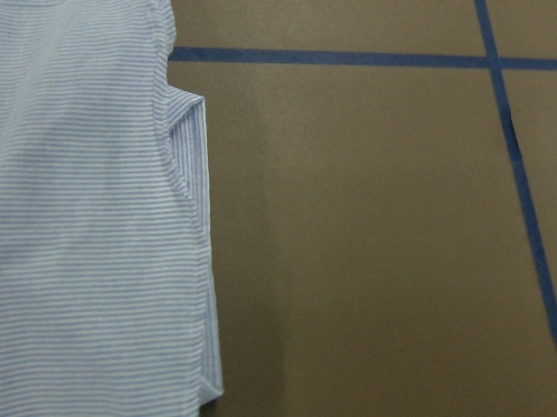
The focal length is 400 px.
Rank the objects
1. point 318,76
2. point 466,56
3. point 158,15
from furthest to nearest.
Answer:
point 466,56 > point 318,76 > point 158,15

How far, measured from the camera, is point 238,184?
0.769 ft

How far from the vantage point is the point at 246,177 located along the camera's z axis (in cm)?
23.6

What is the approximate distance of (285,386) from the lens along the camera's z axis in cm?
21.3

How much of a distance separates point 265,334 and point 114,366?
0.249ft

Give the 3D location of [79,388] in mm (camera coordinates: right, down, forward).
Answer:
(-87, 79, 175)

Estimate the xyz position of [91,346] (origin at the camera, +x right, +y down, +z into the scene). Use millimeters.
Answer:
(-84, 62, 180)

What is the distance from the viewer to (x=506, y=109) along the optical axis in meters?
0.284

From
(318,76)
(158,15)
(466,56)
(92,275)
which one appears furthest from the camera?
(466,56)

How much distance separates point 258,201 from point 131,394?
0.382 feet

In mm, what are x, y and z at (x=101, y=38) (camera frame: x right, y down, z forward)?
(-98, -93, 221)

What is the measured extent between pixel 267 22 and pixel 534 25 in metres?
0.210

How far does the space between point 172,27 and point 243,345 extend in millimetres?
183

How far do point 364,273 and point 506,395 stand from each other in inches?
4.29

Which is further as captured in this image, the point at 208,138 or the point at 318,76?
the point at 318,76

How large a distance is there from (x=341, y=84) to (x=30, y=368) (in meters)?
0.229

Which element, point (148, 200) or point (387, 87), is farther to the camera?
point (387, 87)

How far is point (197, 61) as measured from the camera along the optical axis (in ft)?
0.811

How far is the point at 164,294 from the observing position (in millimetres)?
193

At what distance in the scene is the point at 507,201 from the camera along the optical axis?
0.266 m

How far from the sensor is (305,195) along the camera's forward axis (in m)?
0.240

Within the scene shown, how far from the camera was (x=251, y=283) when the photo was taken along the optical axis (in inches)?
8.77

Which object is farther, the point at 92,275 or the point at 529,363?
the point at 529,363
